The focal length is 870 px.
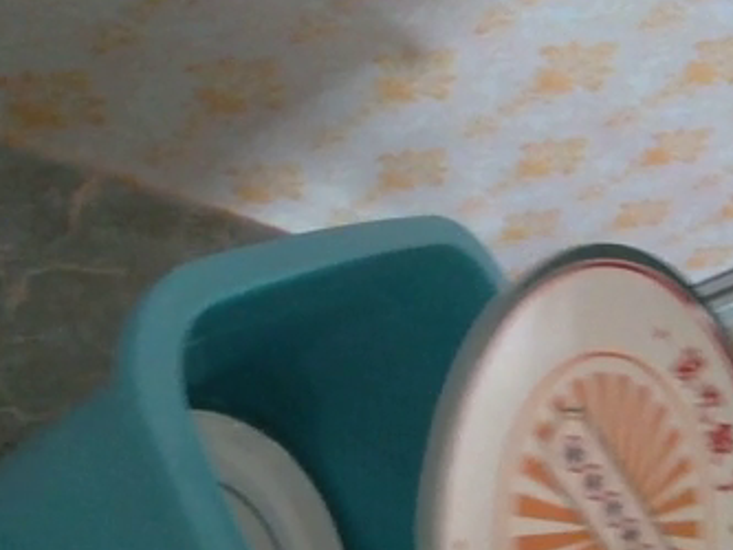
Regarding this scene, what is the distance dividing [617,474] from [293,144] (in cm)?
30.6

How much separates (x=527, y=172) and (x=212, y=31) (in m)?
0.26

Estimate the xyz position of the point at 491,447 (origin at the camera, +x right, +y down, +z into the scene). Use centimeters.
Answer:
(3.5, 4.8, 23.7)

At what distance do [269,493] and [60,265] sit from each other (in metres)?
0.16

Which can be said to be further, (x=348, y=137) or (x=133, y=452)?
(x=348, y=137)

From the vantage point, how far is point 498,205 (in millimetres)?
632

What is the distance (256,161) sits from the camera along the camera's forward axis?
530mm

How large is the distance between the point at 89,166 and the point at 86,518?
26.8 cm

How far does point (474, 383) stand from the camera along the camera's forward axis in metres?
0.23

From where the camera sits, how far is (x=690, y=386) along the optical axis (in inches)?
11.84

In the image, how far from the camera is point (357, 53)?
45.8cm

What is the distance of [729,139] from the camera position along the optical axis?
599mm

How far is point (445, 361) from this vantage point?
0.42m

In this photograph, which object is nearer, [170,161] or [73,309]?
[73,309]

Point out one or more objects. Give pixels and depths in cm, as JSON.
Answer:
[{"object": "held plate", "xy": [608, 533], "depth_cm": 27.2}]

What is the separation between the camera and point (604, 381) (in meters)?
0.28

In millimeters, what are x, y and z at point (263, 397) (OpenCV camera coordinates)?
(-56, 67, 476)

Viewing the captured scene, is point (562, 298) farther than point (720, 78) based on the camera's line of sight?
No
